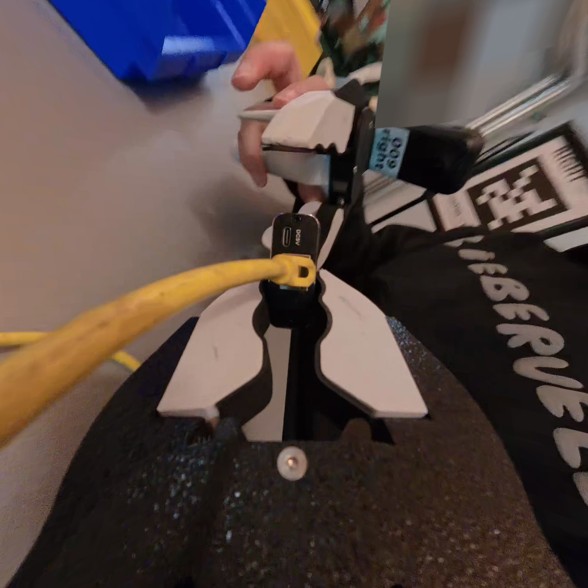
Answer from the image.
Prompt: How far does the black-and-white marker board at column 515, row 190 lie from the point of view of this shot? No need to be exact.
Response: 0.59 m, roughly.

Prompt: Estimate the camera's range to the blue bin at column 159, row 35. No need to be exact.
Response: Depth: 0.18 m.

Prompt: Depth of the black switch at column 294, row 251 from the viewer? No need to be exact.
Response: I'd say 0.11 m.

